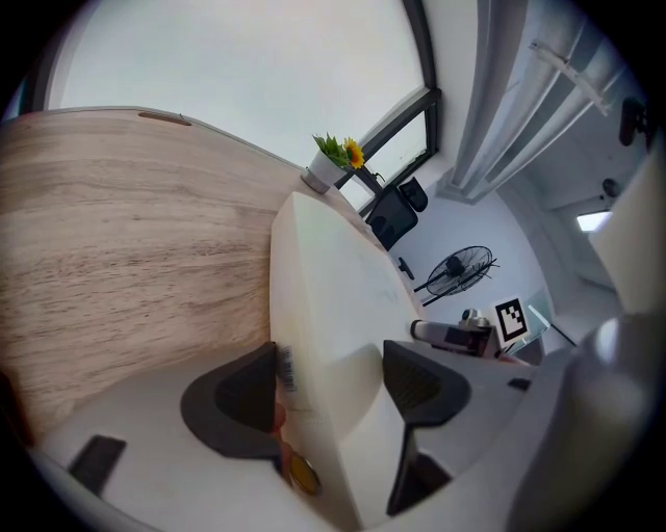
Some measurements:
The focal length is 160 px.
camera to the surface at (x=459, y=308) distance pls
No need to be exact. I'd say 224 centimetres.
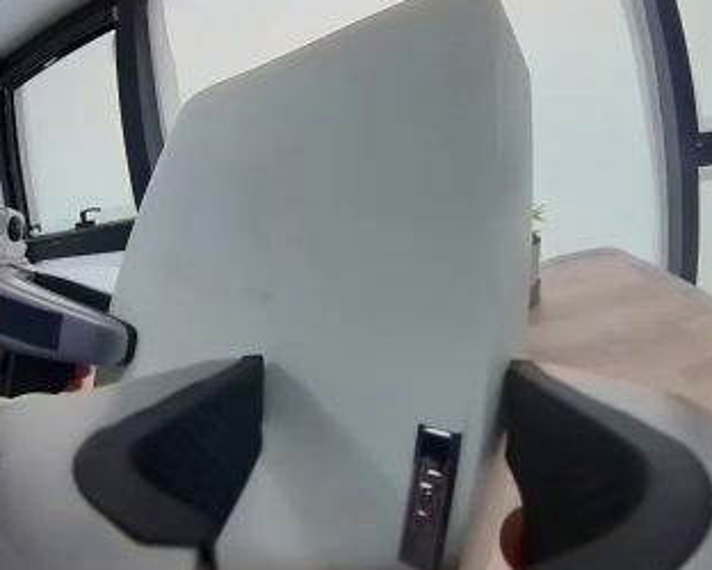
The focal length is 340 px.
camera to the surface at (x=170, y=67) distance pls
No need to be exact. I'd say 95 centimetres.
